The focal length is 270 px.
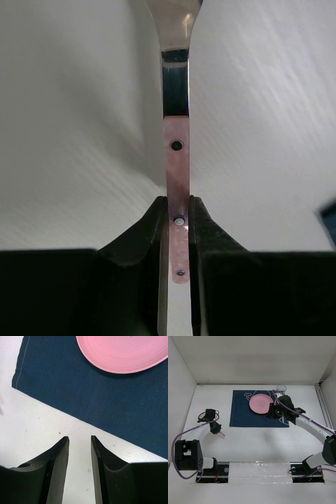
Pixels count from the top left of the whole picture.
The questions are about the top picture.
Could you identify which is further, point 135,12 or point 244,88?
point 244,88

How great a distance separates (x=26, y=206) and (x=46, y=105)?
0.062 metres

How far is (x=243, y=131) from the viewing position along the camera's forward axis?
148 mm

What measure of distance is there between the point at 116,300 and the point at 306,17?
0.140 meters

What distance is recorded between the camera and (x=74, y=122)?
0.138 meters

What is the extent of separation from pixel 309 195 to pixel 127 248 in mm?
144

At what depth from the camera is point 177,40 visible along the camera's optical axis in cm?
10.5

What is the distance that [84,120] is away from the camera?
137mm

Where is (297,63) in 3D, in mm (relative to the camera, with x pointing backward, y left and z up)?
(-132, -65, 53)

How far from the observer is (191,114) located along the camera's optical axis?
0.141m

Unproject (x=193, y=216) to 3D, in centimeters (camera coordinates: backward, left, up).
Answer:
(-10.9, -1.1, -1.9)

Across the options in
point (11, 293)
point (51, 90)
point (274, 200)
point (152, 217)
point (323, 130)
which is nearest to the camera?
point (11, 293)

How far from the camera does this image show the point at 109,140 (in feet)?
0.470

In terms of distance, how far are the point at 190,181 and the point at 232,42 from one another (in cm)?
7.7

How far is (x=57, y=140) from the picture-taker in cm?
14.2

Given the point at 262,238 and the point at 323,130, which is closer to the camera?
the point at 323,130

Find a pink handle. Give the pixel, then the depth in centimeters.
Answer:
[177,161], 12.6 centimeters

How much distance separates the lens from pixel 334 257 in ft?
0.103
